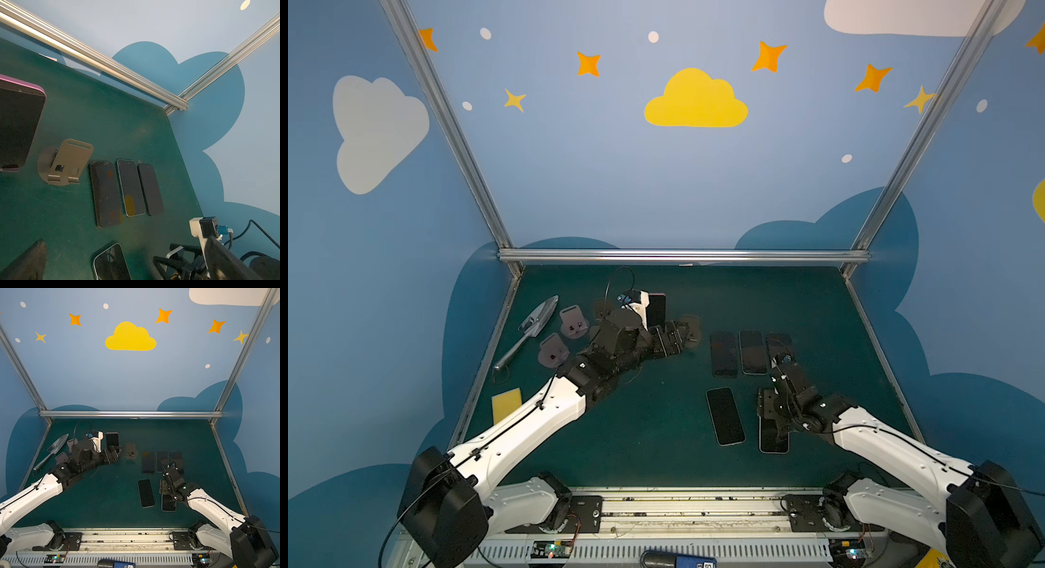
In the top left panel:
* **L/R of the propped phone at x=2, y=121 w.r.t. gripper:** left
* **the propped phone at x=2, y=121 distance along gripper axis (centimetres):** 11.9
